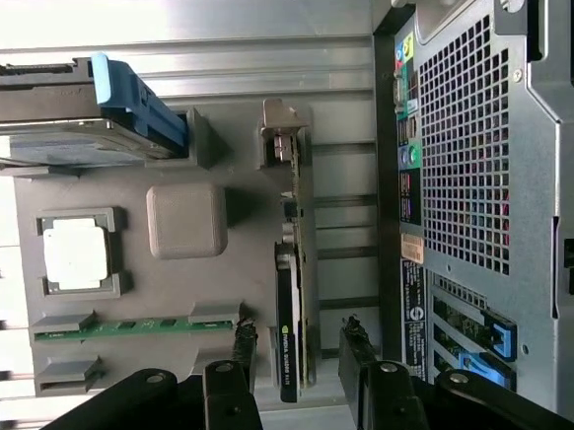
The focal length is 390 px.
Input: Depth reading at the surface at (41,356)? Measure in inches. Round it.
Output: Around 11 inches.
Input: the camera and the gpu seen at (294,274) less than 5 inches apart?
Output: No.
Input: Do you think the surface at (224,420) or the surface at (36,18) is closer to the camera?
Output: The surface at (224,420), it seems.
